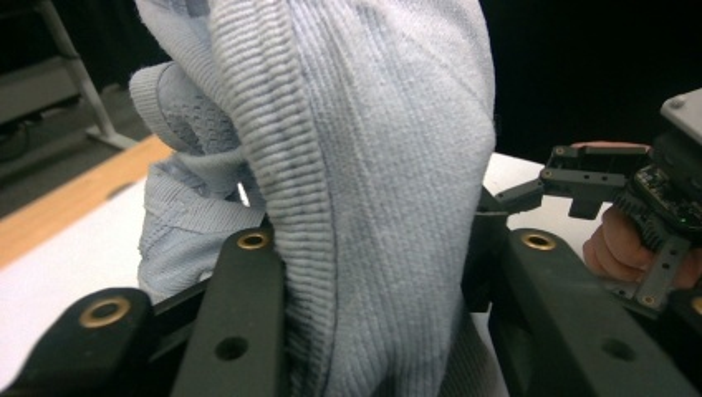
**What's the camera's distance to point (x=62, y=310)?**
283 mm

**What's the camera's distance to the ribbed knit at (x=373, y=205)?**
67 mm

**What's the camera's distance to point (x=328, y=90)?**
67 mm

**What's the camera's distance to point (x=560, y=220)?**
371 mm

